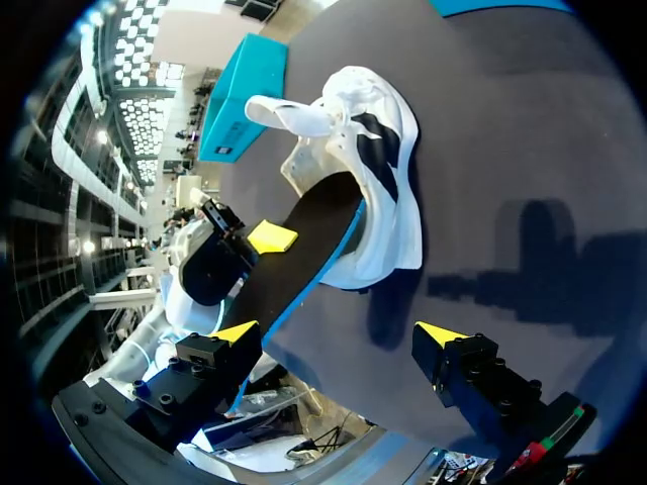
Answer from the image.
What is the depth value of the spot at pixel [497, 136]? 146 millimeters
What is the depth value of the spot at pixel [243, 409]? 1661 millimeters
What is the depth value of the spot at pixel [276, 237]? 174 millimeters
